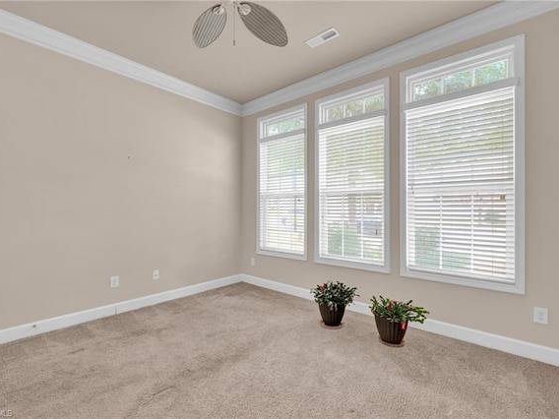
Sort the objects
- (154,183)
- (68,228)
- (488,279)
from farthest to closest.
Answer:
1. (154,183)
2. (68,228)
3. (488,279)

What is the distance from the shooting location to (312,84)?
149 inches

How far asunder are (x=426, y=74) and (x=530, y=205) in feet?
5.11

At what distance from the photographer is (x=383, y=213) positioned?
3176 millimetres

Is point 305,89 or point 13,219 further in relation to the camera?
point 305,89

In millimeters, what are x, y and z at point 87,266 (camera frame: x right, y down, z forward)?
(-2045, 603, 3108)

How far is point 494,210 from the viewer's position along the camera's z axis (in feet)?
8.14

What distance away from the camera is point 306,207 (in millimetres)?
3942

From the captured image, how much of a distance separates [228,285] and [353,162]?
2.66 meters

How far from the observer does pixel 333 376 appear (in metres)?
2.07

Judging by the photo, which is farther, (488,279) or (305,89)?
(305,89)

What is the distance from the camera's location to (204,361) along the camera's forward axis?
2.30 meters

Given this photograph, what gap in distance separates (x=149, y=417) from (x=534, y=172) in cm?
325

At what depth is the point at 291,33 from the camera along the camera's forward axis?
2813 millimetres

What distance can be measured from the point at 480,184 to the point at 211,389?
8.98ft

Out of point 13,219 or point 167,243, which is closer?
point 13,219

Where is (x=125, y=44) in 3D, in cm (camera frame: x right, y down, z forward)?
(-160, -172, 303)

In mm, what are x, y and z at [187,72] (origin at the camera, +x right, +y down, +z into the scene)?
(-1149, -1718, 3631)

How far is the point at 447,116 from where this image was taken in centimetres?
274

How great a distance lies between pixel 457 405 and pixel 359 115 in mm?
2815

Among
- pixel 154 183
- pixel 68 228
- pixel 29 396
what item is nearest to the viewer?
pixel 29 396

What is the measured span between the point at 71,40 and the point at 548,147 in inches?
174

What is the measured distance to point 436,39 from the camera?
9.10 feet
